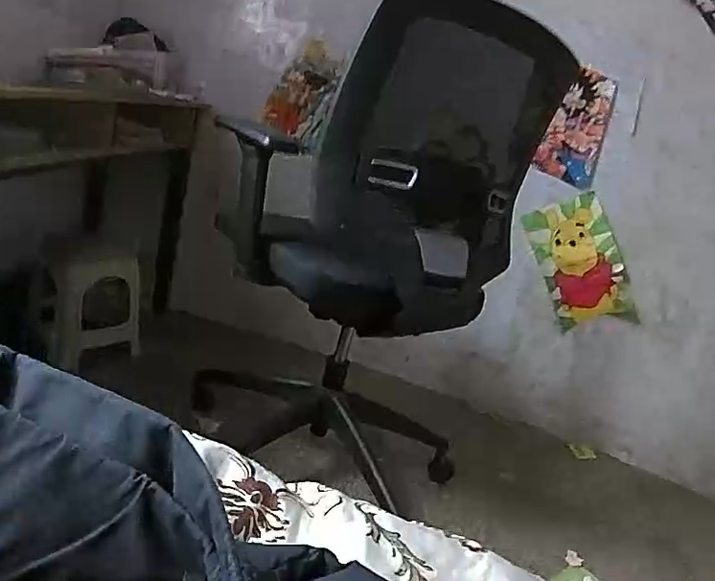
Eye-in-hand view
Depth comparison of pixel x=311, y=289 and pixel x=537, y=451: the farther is pixel x=537, y=451.
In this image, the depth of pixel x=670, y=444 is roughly 1.79 m.
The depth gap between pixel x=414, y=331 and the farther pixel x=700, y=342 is 0.68 m.
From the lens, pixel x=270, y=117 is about 1.74 m away.
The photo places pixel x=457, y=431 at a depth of 1.64 m.
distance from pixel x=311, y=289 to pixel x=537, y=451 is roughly 1.07 m
